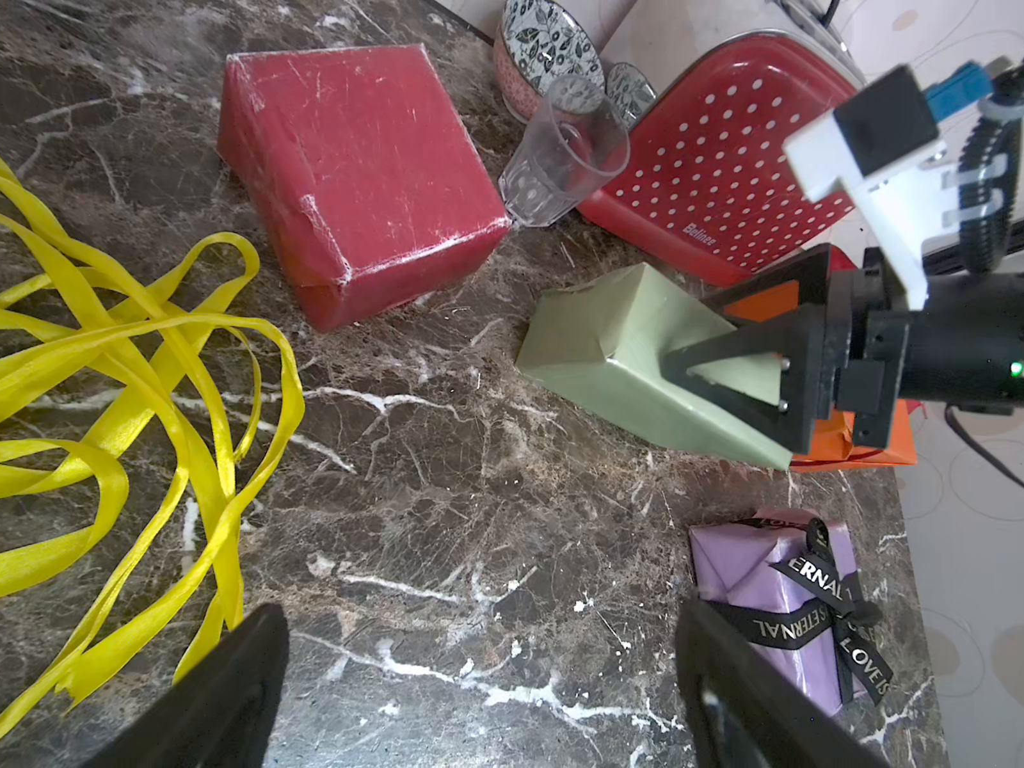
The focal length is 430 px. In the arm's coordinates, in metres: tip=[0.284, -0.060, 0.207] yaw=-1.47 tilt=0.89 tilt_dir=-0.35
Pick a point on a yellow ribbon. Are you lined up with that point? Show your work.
Yellow ribbon: at (89, 660)
Where the gripper would land if lowered vertically: (326, 563)
Gap right in the image ≈ -0.103 m
Gap up in the image ≈ -0.036 m
Image right, in the arm's axes = (cos(yaw), sin(yaw)) = (cos(-1.47), sin(-1.47)) = (0.101, -0.995)
Image up, in the arm's axes = (-sin(yaw), cos(yaw)) = (0.995, 0.101)
Move = gap right * image right + gap up * image up = -0.103 * (0.101, -0.995) + (-0.036) * (0.995, 0.101) = (-0.046, 0.099) m
Target = tip + move = (0.284, -0.060) + (-0.046, 0.099) = (0.238, 0.039) m
Distance to move = sqrt((-0.046)^2 + 0.099^2) = 0.109 m
Lined up (within 0.02 m)? 0.109 >= 0.02, so no
